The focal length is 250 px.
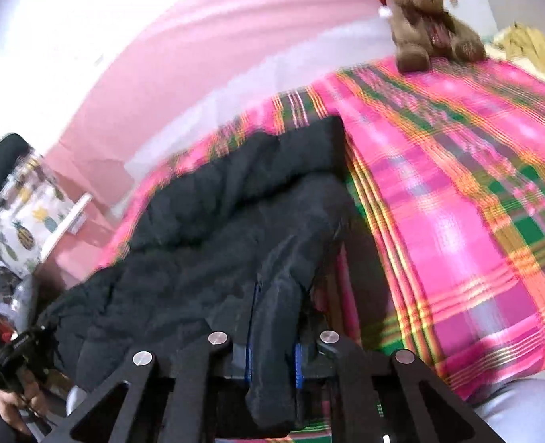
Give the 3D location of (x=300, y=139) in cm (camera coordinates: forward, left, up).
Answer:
(37.5, -4.5, 13.1)

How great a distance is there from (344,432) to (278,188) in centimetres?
33.6

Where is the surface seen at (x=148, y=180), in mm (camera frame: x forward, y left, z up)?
(1004, 562, 188)

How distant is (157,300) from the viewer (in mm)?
298

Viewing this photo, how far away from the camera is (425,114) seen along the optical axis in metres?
0.376

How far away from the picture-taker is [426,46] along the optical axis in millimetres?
501

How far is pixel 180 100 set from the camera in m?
0.912

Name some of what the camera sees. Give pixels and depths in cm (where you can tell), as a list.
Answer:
- plaid cover [471, 200]: 20.7 cm
- plush dog [428, 21]

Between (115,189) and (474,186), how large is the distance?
1570 mm

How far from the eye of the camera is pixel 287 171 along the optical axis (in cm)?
35.9

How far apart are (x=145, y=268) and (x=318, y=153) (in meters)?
0.341

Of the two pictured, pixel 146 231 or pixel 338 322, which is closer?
pixel 338 322

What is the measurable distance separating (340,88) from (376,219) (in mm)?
610

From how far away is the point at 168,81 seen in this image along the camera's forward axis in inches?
33.53

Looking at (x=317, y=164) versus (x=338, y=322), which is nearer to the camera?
(x=338, y=322)

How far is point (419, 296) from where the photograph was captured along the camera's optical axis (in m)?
0.178

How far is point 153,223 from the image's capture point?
445mm

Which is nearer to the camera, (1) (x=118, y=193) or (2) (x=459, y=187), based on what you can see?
(2) (x=459, y=187)
